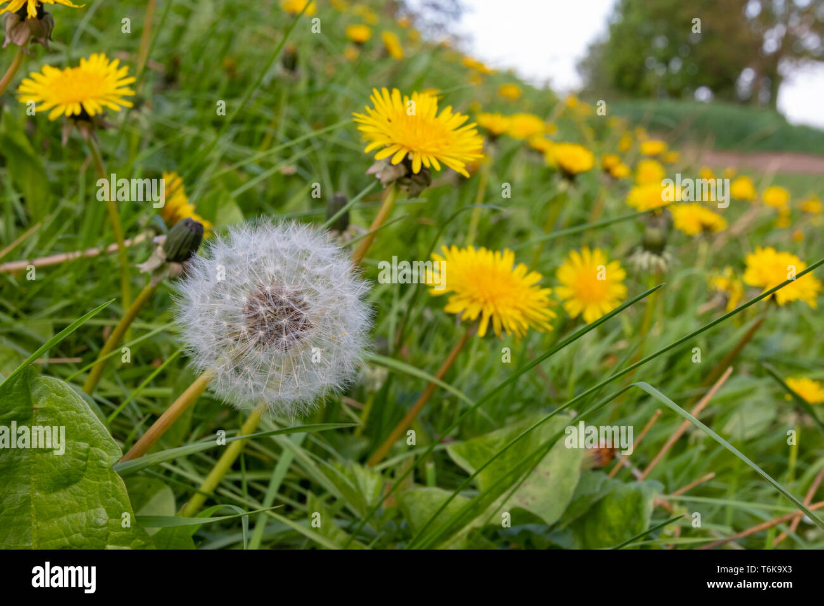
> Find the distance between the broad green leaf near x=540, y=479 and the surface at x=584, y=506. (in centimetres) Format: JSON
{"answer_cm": 2.0}
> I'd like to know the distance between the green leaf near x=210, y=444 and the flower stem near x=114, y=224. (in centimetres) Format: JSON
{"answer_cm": 10.5}
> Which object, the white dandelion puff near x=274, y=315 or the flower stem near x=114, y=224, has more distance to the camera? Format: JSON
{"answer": "flower stem"}
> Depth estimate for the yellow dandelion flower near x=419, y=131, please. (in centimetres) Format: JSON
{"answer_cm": 23.4}
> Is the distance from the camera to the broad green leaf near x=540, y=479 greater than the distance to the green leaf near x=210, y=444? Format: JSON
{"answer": true}
